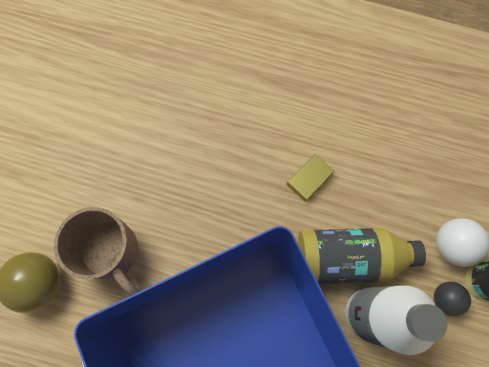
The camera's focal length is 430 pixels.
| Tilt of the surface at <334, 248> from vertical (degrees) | 80° |
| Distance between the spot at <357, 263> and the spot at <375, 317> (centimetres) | 8 cm |
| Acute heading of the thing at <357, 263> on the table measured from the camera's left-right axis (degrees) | 2° |
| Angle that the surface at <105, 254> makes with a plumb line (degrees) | 90° |
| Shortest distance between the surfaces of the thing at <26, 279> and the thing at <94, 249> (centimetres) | 2 cm |
